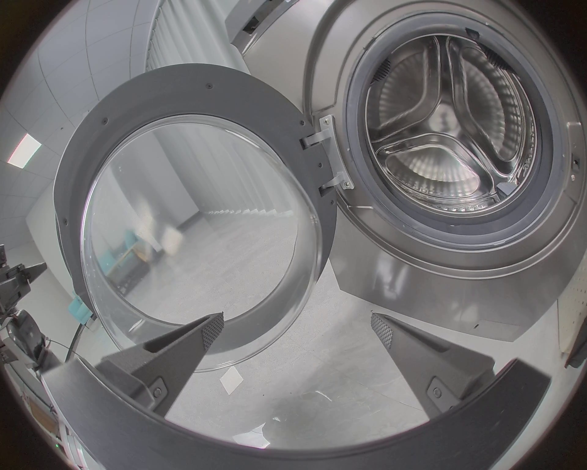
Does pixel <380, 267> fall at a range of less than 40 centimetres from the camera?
Yep.
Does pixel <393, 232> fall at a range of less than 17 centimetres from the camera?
Nope.
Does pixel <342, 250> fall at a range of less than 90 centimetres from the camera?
Yep.
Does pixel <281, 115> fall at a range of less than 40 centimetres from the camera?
Yep.
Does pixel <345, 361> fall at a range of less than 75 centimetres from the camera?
Yep.
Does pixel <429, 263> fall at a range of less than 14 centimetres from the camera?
Nope.
